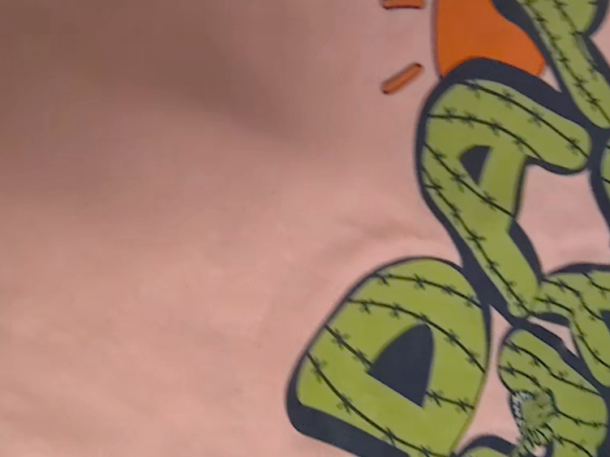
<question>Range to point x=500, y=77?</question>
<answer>approx. 194 millimetres</answer>
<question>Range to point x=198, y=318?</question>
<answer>approx. 145 millimetres</answer>
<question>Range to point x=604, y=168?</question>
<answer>approx. 228 millimetres</answer>
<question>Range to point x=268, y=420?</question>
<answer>approx. 161 millimetres</answer>
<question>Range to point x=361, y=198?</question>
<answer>approx. 169 millimetres</answer>
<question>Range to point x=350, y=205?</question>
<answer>approx. 168 millimetres</answer>
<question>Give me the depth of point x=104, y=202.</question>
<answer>approx. 129 millimetres</answer>
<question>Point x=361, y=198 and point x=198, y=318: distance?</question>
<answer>approx. 60 millimetres</answer>
